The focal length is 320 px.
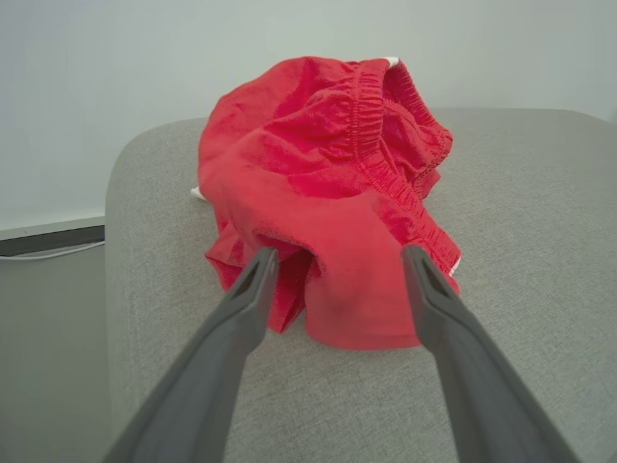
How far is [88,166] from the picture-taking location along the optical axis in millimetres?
545

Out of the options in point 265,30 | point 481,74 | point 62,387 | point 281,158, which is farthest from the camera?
point 481,74

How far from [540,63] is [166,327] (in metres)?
0.85

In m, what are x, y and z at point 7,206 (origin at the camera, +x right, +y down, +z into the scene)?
(-0.495, -0.041, 0.535)

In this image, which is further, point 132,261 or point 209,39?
point 209,39

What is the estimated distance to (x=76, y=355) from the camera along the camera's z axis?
43.4cm

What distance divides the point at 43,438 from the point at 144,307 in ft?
1.13

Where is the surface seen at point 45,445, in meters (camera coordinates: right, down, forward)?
(-0.299, 0.244, 0.364)

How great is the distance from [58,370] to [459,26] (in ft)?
2.65

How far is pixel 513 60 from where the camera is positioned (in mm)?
620

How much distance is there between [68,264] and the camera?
0.53 m

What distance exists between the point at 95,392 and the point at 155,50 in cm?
46.6

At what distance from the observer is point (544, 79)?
68.3 cm

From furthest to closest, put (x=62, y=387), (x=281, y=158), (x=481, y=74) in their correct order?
1. (x=481, y=74)
2. (x=62, y=387)
3. (x=281, y=158)

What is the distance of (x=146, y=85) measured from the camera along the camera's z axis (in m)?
0.49

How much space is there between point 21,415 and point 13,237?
0.31 m

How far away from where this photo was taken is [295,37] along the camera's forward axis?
509 millimetres

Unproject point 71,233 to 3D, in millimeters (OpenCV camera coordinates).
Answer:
(-416, 4, 575)

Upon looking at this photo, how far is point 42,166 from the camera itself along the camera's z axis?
51.6 centimetres

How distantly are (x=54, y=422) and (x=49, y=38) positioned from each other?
0.47 metres

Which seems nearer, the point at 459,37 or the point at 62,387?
the point at 62,387

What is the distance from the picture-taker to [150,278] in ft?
0.64

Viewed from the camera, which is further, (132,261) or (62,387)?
(62,387)
